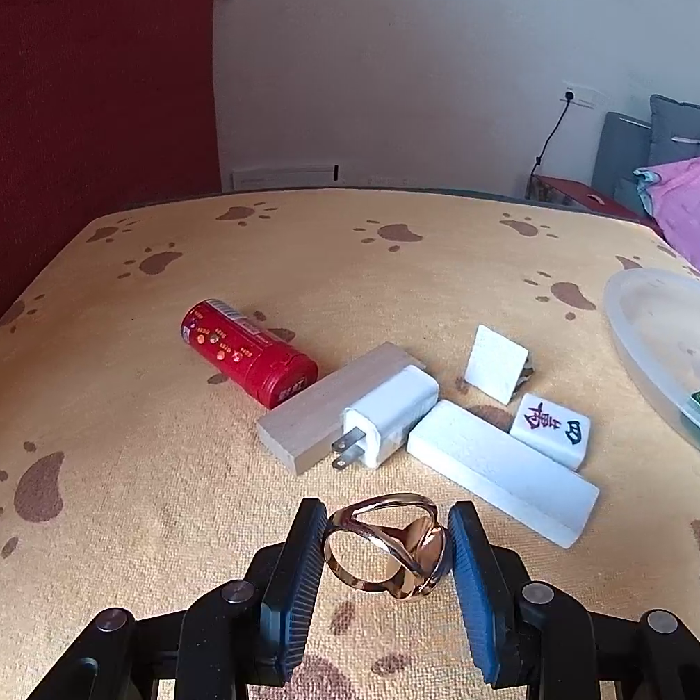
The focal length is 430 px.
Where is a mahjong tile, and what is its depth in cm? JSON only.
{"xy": [550, 426], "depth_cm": 19.6}
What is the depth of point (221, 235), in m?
0.359
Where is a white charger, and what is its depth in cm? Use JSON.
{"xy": [384, 418], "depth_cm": 17.9}
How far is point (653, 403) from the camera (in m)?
0.236
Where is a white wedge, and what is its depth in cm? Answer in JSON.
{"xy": [494, 365], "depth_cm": 21.8}
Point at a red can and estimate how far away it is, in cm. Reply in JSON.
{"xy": [248, 353], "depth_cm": 20.5}
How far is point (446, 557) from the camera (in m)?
0.119
